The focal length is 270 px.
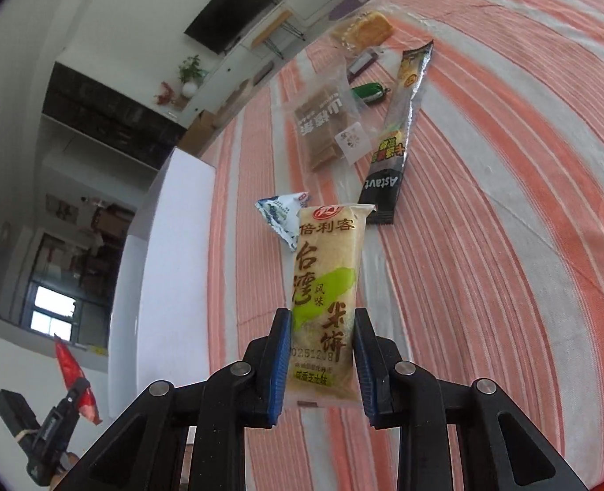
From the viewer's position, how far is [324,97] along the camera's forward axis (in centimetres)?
25.8

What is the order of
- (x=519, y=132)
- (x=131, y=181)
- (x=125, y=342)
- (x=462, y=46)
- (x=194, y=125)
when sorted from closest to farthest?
(x=519, y=132), (x=462, y=46), (x=125, y=342), (x=194, y=125), (x=131, y=181)

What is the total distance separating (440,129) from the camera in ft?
0.62

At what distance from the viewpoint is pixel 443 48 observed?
208 mm

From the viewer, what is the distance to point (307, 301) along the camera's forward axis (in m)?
0.12

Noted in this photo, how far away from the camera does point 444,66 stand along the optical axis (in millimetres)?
202

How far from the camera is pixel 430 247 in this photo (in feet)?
0.56

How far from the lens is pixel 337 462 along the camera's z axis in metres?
0.16

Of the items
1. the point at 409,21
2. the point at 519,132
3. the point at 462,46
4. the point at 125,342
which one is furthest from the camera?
the point at 125,342

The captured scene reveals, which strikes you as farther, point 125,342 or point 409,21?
point 125,342

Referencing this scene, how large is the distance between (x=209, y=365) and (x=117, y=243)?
14.030ft

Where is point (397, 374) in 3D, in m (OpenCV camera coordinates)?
(0.028, 0.039, 0.072)

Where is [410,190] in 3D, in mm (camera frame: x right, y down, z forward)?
(83, -43, 196)

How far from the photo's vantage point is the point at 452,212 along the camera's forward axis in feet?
0.54

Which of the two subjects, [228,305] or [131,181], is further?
[131,181]

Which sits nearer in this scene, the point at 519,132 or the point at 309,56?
the point at 519,132

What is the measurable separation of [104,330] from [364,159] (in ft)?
17.27

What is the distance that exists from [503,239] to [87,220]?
16.909ft

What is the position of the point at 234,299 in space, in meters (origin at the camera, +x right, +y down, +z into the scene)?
(-0.082, 0.065, 0.317)

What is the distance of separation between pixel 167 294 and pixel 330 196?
0.790 feet

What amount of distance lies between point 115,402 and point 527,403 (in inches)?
24.93

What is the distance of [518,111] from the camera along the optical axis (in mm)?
139

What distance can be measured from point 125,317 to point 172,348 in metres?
0.33
